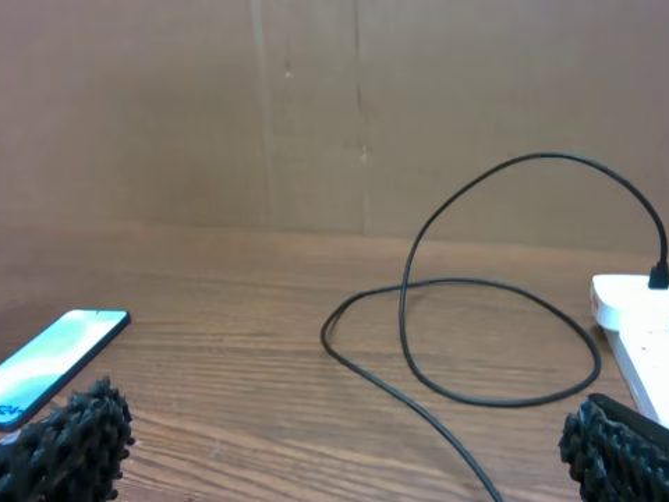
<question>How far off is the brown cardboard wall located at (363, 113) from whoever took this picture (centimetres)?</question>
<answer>Around 60.1 cm.</answer>
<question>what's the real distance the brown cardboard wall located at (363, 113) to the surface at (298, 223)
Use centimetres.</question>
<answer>Around 19.4 cm.</answer>
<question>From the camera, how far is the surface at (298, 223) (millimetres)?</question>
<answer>Around 696 mm.</answer>
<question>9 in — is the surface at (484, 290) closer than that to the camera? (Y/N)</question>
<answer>N.</answer>
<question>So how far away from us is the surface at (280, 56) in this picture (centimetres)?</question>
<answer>Around 60.7 cm.</answer>
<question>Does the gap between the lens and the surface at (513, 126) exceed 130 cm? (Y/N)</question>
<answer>N.</answer>
